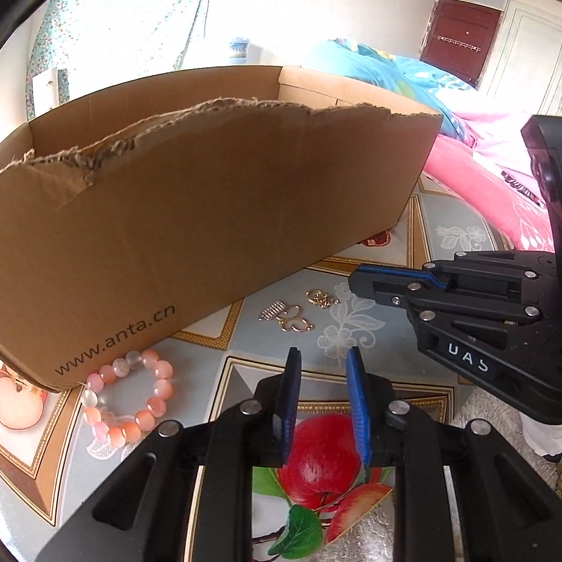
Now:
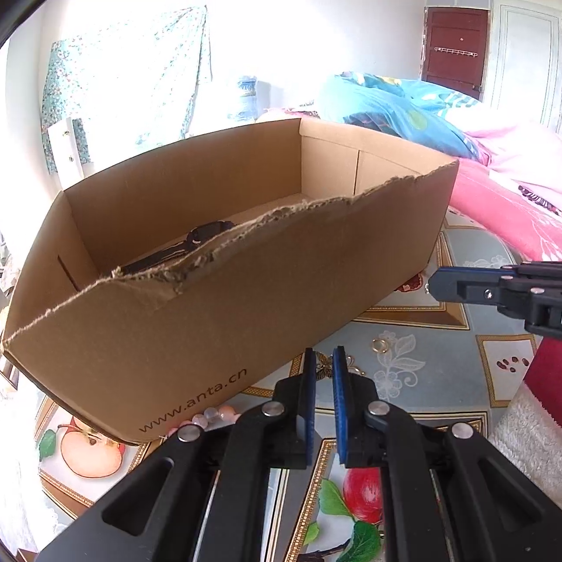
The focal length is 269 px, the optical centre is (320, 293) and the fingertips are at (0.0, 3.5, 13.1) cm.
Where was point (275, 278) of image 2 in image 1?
[208, 187]
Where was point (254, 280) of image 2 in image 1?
[182, 184]
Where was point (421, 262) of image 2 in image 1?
[390, 218]
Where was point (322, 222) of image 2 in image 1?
[274, 128]
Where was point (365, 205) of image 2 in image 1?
[329, 123]
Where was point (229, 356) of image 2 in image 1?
[153, 286]
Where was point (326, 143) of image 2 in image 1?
[304, 91]
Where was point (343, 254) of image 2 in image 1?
[296, 178]
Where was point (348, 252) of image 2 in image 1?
[303, 177]
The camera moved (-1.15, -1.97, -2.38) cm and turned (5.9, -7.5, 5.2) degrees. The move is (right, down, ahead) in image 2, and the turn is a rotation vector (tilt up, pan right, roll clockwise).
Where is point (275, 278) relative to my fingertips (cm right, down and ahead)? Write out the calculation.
Same point in image 1: (208, 187)
Lens distortion: too large to triangulate
Depth ~ 12.0 cm
Right of the camera = (x - centre x) * depth / focal length = (275 - 320) * 12.0 / 269 = -2.0 cm
Down from the camera = (y - centre y) * depth / focal length = (278 - 293) * 12.0 / 269 = -0.7 cm
From the fingertips = (right, down, depth) - fingertips = (-2.0, -0.7, 12.0) - (0.0, 3.5, 13.1) = (-2.0, -4.2, -1.1) cm
Would closing now pinch that exact spot? no
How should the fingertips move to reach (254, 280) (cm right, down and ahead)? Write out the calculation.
Same point in image 1: (182, 184)
Lens distortion: too large to triangulate
Depth ~ 11.2 cm
Right of the camera = (x - centre x) * depth / focal length = (254 - 320) * 11.2 / 269 = -2.7 cm
Down from the camera = (y - centre y) * depth / focal length = (280 - 293) * 11.2 / 269 = -0.5 cm
From the fingertips = (right, down, depth) - fingertips = (-2.7, -0.5, 11.2) - (0.0, 3.5, 13.1) = (-2.7, -4.0, -1.9) cm
Would closing now pinch that exact spot? no
